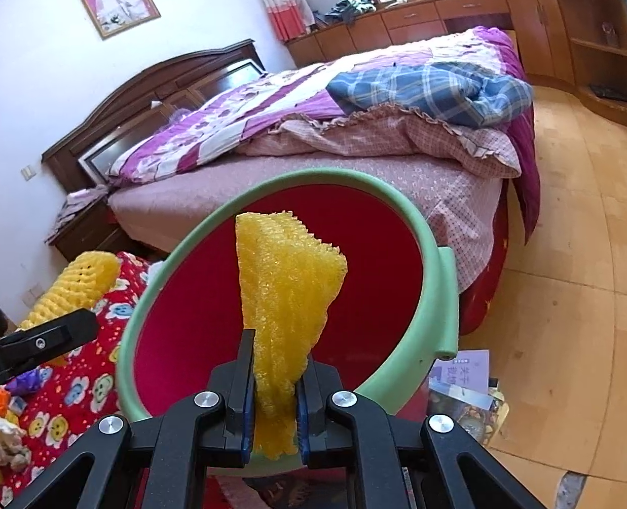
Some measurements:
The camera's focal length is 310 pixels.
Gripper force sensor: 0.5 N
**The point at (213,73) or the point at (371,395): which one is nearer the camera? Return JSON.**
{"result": "point at (371,395)"}

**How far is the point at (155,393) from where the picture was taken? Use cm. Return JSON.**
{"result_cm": 18.6}

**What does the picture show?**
A gripper works in a bedroom, with a green-rimmed red tub in front of a bed covered in rumpled purple, white and plaid bedding.

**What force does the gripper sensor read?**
0.5 N

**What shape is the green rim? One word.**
Oval

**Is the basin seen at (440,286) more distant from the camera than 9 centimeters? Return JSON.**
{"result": true}

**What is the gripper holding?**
A yellow, spongy-textured object

